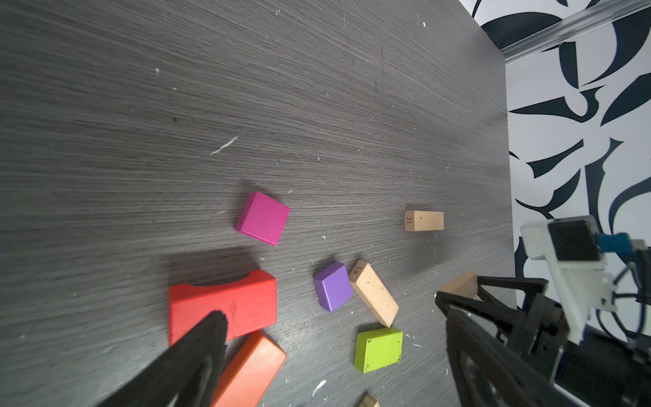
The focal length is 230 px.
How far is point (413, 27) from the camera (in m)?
0.337
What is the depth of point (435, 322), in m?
0.333
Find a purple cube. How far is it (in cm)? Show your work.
Position in the image: (331, 280)
Edge pixels: (317, 291), (349, 282)
Size in the image = √((349 − 317)² + (291 − 282)²) = 33 px
Actual size ≈ 3.2 cm
Depth = focal length × actual size / size in the image = 230 × 3.2 / 33 = 22.3 cm
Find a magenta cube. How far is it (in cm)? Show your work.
Position in the image: (265, 214)
Edge pixels: (244, 209), (283, 226)
Size in the image = √((283 − 244)² + (226 − 209)²) = 43 px
Actual size ≈ 3.2 cm
Depth = focal length × actual size / size in the image = 230 × 3.2 / 43 = 17.1 cm
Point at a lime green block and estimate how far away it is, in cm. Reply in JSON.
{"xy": [378, 348], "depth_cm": 23.8}
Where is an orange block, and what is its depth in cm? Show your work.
Position in the image: (249, 373)
Edge pixels: (229, 364), (267, 388)
Size in the image = √((267 − 229)² + (388 − 364)²) = 45 px
Actual size ≈ 3.2 cm
Depth = focal length × actual size / size in the image = 230 × 3.2 / 45 = 16.4 cm
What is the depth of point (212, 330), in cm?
8.7
